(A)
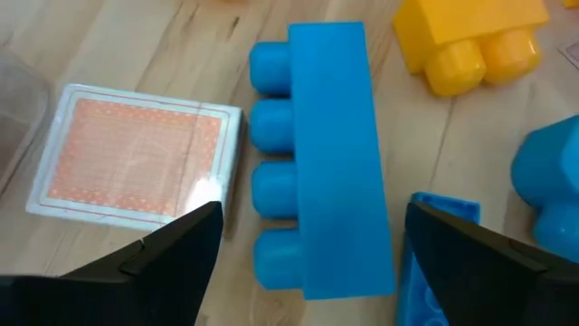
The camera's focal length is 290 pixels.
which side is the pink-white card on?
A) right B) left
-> B)
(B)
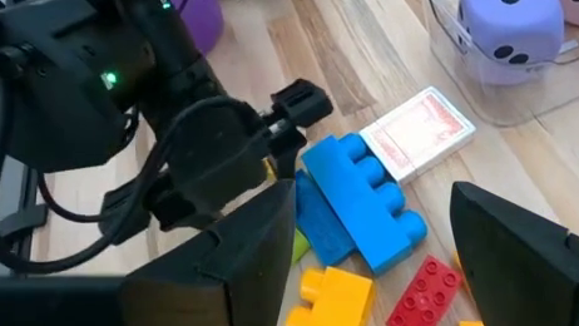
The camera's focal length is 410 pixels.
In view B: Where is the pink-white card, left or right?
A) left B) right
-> B)
